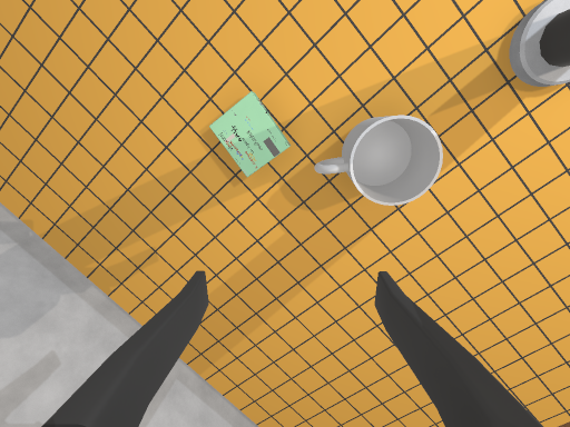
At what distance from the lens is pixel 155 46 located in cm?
35.5

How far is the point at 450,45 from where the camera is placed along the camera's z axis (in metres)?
0.325

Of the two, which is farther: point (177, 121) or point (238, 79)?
point (177, 121)

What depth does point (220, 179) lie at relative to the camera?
0.400 m

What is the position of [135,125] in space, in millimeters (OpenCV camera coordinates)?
(-206, -122, 388)

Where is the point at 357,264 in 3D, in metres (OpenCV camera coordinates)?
(0.109, 0.076, 0.421)

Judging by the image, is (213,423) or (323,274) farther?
(213,423)

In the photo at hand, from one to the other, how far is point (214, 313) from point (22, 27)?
476mm

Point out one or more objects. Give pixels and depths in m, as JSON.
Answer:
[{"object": "mug", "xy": [390, 159], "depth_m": 0.366}, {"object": "box", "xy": [249, 135], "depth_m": 0.355}]

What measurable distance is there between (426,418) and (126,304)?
0.566 metres

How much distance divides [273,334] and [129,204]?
0.310m

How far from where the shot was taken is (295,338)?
47.3 cm

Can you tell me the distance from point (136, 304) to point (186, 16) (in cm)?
44.1

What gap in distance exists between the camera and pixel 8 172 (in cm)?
42.8

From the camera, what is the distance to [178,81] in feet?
1.197

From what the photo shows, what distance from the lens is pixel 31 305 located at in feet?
1.673

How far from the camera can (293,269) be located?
43.4 centimetres

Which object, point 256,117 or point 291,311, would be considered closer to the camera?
point 256,117
